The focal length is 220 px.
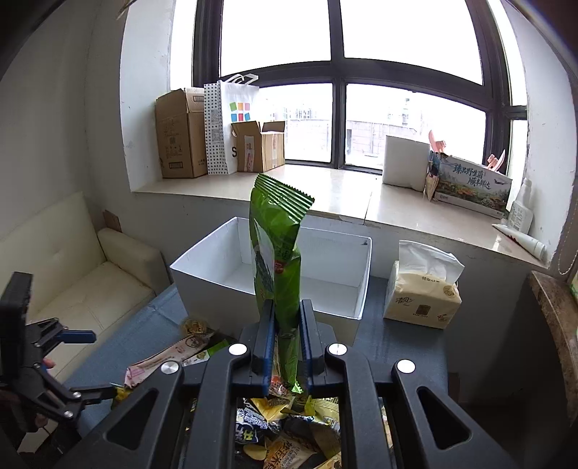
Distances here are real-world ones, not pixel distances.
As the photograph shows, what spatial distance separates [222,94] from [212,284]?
2.507ft

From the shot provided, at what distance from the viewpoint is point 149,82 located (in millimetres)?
636

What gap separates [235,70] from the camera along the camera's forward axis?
89.4 cm

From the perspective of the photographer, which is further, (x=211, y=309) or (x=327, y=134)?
(x=327, y=134)

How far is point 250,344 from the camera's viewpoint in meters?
0.08

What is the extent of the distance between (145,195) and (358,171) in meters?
0.90

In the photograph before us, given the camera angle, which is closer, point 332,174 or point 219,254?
point 219,254

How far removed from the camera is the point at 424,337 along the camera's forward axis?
319mm

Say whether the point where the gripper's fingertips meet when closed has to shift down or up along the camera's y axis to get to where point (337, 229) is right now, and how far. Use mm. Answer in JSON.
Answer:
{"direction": "up", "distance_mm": 81}

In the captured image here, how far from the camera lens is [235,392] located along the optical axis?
61 mm

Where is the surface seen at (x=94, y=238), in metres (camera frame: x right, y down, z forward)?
(-1.120, -0.066, 0.950)

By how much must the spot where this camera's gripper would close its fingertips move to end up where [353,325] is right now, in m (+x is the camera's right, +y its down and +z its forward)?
(0.075, 0.049, 0.103)

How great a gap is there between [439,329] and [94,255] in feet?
5.08

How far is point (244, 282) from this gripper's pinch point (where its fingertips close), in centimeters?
35.4

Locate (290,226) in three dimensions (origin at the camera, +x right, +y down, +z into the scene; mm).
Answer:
(2, -9, 81)

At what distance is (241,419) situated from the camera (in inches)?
6.76

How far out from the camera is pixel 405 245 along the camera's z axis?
34.8 centimetres

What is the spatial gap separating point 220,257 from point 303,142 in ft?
2.56

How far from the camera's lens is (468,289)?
1.269ft

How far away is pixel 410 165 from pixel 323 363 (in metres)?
0.78

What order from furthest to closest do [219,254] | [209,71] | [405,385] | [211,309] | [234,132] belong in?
[209,71]
[234,132]
[219,254]
[211,309]
[405,385]

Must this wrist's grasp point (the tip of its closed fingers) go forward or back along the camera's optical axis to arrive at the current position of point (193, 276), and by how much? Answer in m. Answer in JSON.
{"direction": "forward", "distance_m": 0.169}

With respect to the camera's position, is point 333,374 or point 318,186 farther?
point 318,186

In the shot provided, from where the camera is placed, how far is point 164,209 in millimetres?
709

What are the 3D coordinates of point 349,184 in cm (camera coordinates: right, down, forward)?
(21.1, -21.7, 69.0)

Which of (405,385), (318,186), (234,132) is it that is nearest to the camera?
(405,385)

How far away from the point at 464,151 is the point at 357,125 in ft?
1.67
